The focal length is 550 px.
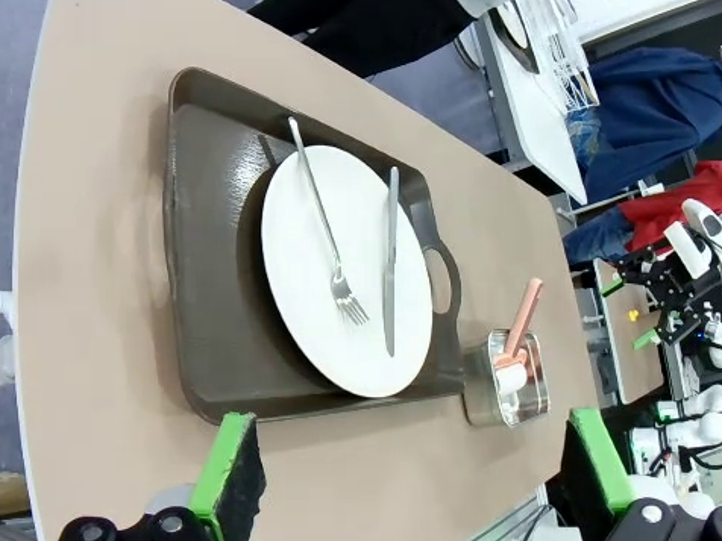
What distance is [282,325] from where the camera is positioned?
46.6 centimetres

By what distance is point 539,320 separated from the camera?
38.69 inches

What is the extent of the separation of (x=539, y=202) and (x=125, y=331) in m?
1.036

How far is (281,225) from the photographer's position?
47.9cm

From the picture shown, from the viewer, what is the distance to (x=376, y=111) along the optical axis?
0.706m

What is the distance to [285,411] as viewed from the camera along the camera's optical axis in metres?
0.428

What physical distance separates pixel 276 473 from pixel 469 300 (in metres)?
0.434

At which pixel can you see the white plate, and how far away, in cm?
[293,279], 47.5 cm

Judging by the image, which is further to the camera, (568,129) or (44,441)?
(568,129)

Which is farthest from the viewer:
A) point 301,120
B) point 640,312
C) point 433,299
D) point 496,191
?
point 640,312

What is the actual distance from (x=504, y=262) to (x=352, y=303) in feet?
1.523

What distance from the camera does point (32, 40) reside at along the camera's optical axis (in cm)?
119.1

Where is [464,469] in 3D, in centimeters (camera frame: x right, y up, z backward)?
(12.5, -24.4, -63.7)

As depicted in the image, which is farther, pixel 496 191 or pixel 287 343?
pixel 496 191

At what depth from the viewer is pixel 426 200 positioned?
0.689 m

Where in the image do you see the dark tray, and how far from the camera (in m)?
(202, 279), 0.413 m

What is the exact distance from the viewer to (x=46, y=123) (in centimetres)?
33.3

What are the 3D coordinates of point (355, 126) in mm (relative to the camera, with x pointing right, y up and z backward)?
(-8, 175, -655)

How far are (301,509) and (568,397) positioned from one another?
736mm
